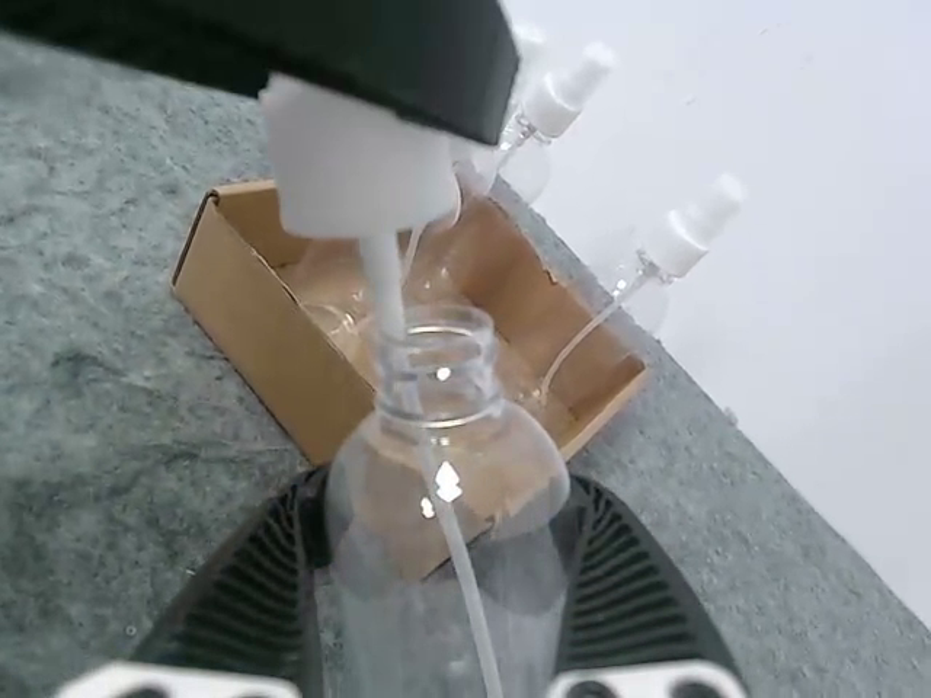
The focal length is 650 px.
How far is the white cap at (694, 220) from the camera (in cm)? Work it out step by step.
Physical size ≈ 1.6 cm
Edges: (683, 209), (713, 239)
Size in pixels = √((713 - 683)² + (239 - 209)²) = 42 px
Depth = focal length · physical size / size in pixels = 650 · 1.6 / 42 = 24.8 cm
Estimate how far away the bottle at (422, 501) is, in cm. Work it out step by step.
Physical size ≈ 4.3 cm
Edges: (326, 503), (566, 499)
Size in pixels = √((566 - 326)² + (503 - 499)²) = 240 px
Depth = focal length · physical size / size in pixels = 650 · 4.3 / 240 = 11.6 cm
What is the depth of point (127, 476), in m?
0.210
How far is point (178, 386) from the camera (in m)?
0.239
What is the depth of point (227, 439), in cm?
23.7
